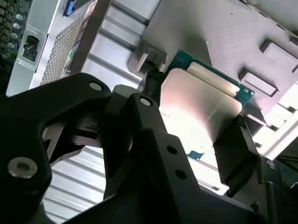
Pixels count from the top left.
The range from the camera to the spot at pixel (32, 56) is 22.1 centimeters.
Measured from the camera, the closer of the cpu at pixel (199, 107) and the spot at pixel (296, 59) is the cpu at pixel (199, 107).
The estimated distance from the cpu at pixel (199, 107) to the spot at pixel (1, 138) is 10.3 centimeters.
